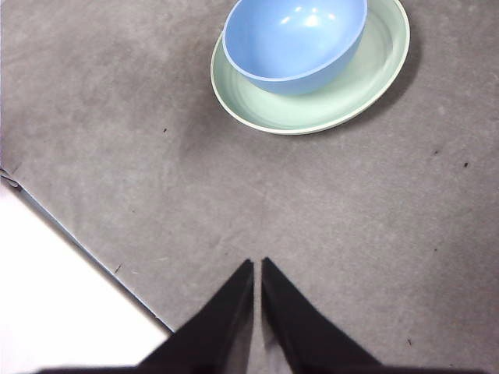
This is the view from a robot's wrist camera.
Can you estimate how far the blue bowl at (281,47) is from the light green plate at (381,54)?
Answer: approximately 4 in
